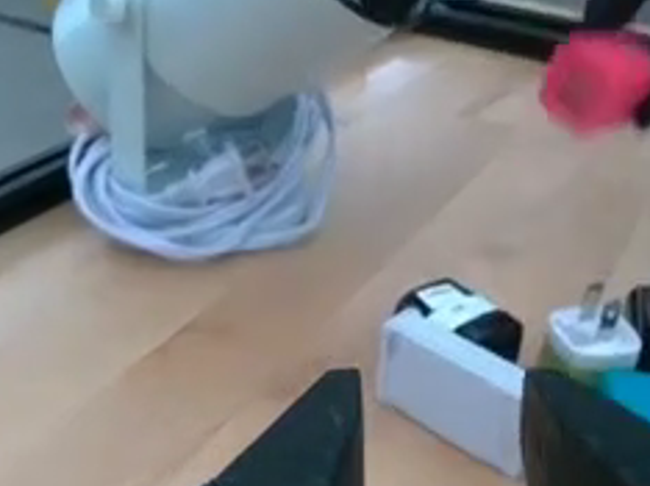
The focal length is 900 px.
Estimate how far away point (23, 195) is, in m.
0.429
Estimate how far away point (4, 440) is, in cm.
30.2
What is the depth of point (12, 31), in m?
3.296
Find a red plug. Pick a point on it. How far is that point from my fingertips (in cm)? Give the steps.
Where the fingertips would meet: pixel (438, 400), depth ≈ 11.0 cm
Red plug: pixel (604, 70), depth ≈ 36.8 cm
Forward = object depth − fingertip depth = 36.8 − 11.0 = 25.8 cm
Right of the fingertips ≈ 9.2 cm
Down from the fingertips ≈ -9.0 cm
Distance = √(forward² + right² + down²) = √(25.8² + 9.2² + (-9.0)²) = 28.8 cm
